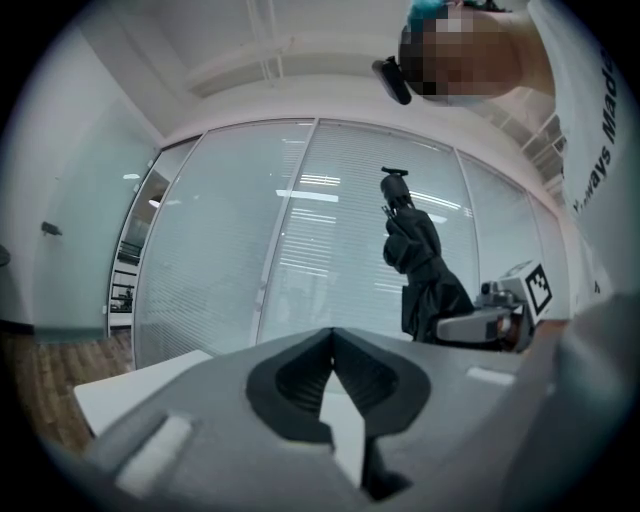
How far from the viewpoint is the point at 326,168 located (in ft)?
2.636

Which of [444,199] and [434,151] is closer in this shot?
[444,199]

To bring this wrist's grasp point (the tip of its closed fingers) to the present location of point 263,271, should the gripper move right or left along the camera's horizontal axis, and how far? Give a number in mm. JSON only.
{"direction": "left", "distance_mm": 281}

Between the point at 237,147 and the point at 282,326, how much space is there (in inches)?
49.44

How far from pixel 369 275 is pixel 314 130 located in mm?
1045

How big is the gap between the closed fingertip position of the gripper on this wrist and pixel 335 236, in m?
0.611

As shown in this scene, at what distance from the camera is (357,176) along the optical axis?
78.5cm

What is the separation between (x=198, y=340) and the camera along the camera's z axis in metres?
0.592

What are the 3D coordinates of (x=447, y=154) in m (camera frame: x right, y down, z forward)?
(0.966, -0.795, 0.847)

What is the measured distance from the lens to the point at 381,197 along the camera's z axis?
2.458 feet

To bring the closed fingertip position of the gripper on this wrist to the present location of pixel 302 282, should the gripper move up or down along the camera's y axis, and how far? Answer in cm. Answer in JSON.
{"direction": "down", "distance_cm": 6.4}

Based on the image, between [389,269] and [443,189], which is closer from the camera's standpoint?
[389,269]

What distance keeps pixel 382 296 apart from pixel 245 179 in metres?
1.000

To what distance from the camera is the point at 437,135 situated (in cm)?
87.5

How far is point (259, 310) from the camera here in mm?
611

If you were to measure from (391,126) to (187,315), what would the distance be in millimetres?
1840

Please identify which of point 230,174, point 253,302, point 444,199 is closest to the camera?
point 253,302

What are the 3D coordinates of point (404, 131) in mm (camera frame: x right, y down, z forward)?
(620, -958, 881)

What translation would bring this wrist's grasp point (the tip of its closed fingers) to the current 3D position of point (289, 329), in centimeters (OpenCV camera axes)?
(-15.6, 26.6, 49.7)

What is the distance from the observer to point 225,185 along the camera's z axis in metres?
0.809

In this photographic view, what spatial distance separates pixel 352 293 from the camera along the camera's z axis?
0.637 metres

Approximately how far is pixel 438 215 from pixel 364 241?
0.484m

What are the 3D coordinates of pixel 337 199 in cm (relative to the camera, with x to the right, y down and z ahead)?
(7.1, -29.2, 75.0)

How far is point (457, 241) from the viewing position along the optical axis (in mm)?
680

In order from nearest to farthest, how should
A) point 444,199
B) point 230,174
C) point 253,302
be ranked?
point 253,302
point 444,199
point 230,174

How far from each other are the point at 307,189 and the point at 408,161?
2.275ft

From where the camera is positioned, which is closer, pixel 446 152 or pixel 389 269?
pixel 389 269
